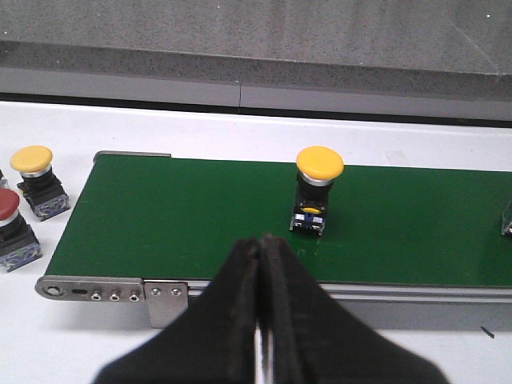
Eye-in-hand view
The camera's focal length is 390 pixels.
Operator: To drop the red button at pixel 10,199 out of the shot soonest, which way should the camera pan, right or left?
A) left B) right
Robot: B
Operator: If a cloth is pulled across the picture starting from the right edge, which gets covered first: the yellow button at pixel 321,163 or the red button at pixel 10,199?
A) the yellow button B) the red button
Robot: A
